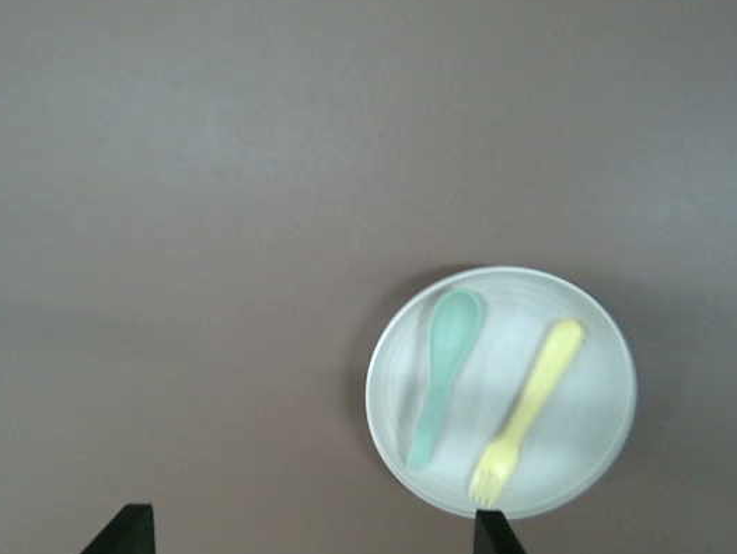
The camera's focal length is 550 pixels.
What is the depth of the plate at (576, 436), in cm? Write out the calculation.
True span ~ 20.5 cm
Edges: (366, 392), (635, 392)
Span in the image = 635 - 366 = 269 px
Depth = focal length * true span / span in the image = 550 * 20.5 / 269 = 41.9 cm
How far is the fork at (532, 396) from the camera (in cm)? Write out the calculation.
True span ~ 16.5 cm
Edges: (477, 500), (574, 319)
Span in the image = sqrt((574 - 477)**2 + (500 - 319)**2) = 205 px
Depth = focal length * true span / span in the image = 550 * 16.5 / 205 = 44.3 cm
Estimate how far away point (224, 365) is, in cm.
44.3
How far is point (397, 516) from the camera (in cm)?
46.3
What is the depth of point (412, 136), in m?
0.394
